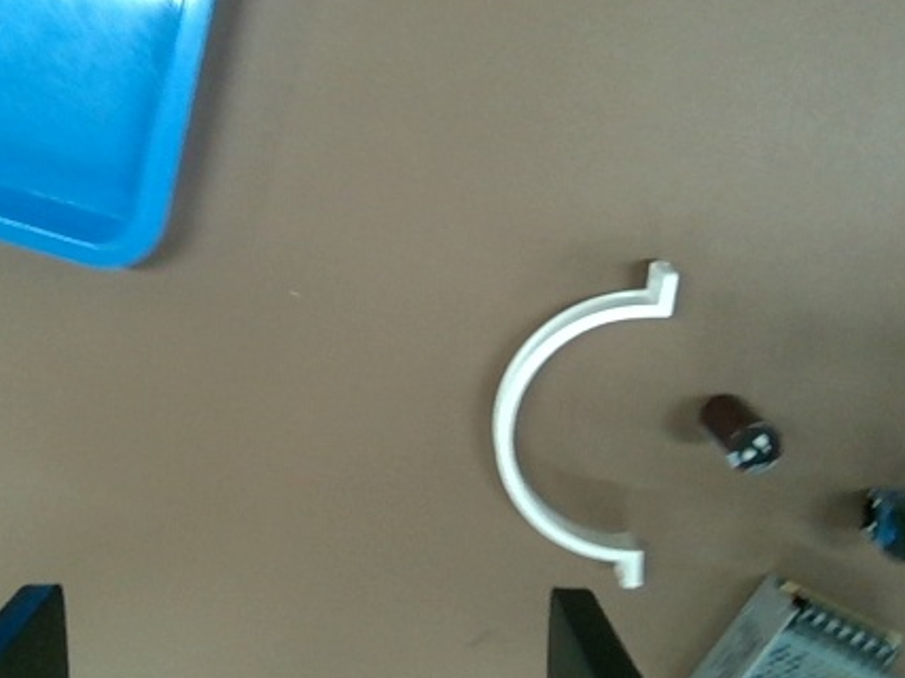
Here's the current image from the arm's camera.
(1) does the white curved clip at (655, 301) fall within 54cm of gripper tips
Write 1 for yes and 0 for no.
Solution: 1
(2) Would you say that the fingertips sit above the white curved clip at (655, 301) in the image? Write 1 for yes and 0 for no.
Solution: 0
